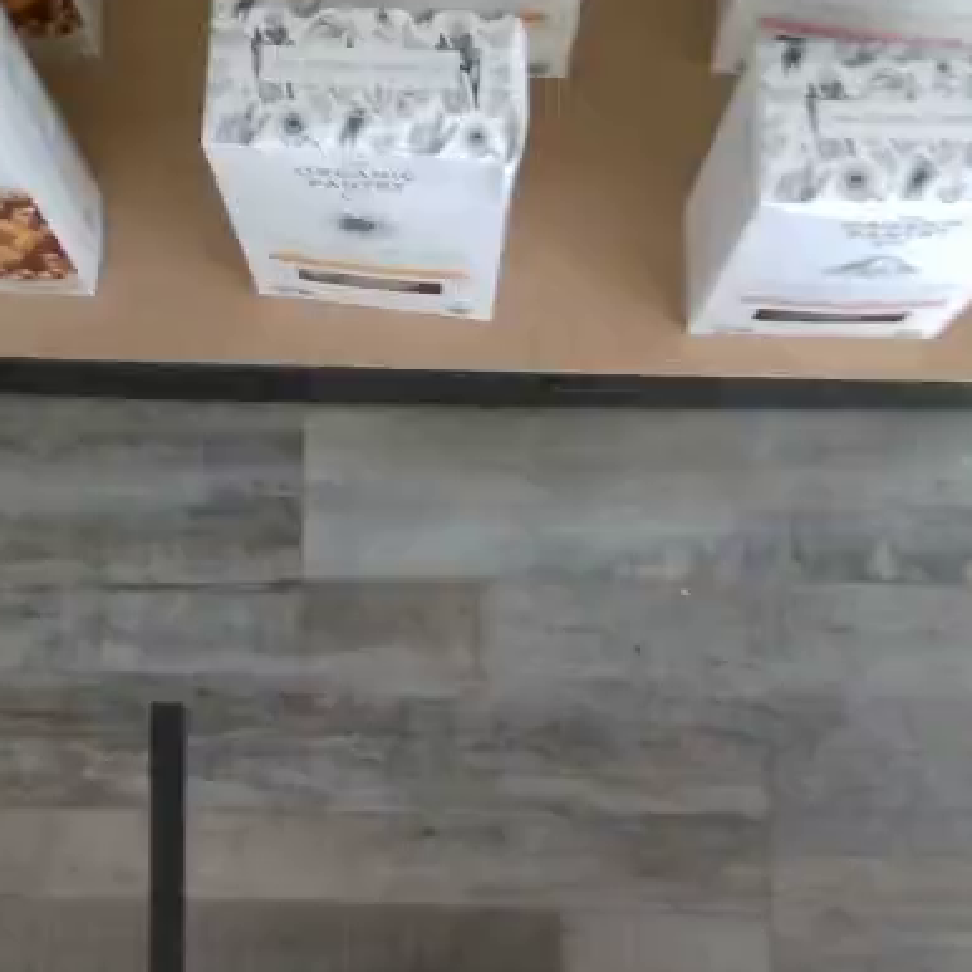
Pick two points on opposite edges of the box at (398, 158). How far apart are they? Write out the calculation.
True span: about 12.2 cm
Endpoints: (204, 140), (516, 169)
Apparent span = sqrt((516 - 204)^2 + (169 - 140)^2) = 313 px
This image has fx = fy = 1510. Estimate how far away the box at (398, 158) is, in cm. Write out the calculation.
Depth = focal length * true span / apparent span = 1510 * 12.2 / 313 = 58.9 cm
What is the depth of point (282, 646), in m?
0.814
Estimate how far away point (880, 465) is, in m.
0.814
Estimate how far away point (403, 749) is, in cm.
80.3
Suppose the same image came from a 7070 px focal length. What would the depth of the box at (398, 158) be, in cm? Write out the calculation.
Depth = focal length * true span / apparent span = 7070 * 12.2 / 313 = 275.6 cm
